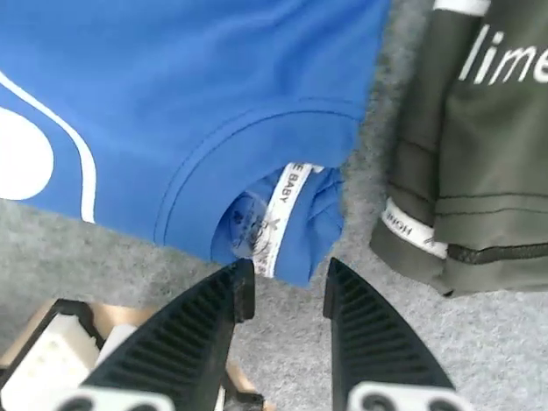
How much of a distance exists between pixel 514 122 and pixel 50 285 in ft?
0.704

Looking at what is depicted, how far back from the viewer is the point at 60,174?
0.163 meters

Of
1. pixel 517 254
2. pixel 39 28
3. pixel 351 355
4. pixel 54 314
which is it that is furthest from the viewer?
pixel 54 314

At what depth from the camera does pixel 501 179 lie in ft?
0.496

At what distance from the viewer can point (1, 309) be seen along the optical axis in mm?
198

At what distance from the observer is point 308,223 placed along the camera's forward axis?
167 millimetres

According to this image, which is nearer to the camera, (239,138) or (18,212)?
(239,138)

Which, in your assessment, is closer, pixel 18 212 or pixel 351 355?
pixel 351 355

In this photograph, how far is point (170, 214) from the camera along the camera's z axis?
0.539 ft

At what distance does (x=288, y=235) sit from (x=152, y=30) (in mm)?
93

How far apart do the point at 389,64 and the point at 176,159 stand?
9.3 cm

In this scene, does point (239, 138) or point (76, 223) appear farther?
point (76, 223)

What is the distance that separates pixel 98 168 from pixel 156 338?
93 millimetres

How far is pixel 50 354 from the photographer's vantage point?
0.189 metres

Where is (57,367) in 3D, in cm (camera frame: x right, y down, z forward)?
(-10.3, 7.7, 19.1)

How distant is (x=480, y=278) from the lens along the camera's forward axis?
0.520 ft

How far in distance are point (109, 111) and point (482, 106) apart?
14.0cm

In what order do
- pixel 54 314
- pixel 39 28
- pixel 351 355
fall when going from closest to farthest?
pixel 351 355 → pixel 39 28 → pixel 54 314

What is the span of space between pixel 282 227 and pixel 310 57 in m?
0.067

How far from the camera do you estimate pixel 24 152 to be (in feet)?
0.523

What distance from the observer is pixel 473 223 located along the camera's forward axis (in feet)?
0.491

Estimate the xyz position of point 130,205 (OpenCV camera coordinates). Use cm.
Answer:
(-6.0, 0.0, 16.5)

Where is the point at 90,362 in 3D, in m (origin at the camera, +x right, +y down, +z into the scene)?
(-0.090, 0.077, 0.196)
